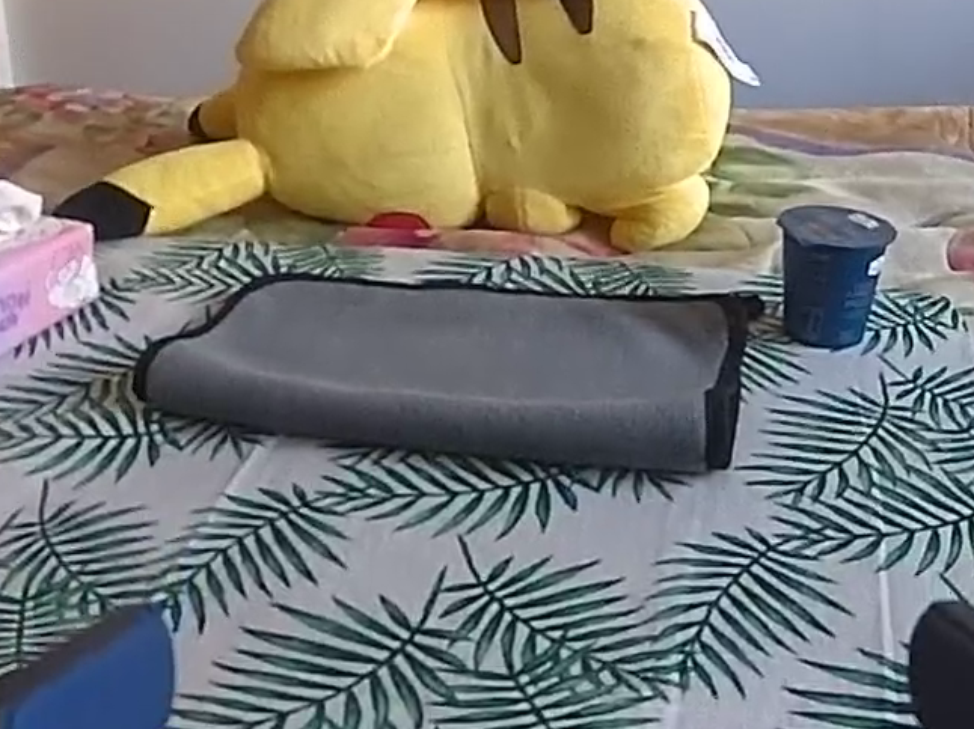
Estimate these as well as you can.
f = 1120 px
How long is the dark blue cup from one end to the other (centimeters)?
8.1
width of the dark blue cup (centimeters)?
5.3
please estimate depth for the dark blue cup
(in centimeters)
59.7
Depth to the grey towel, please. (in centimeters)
56.4
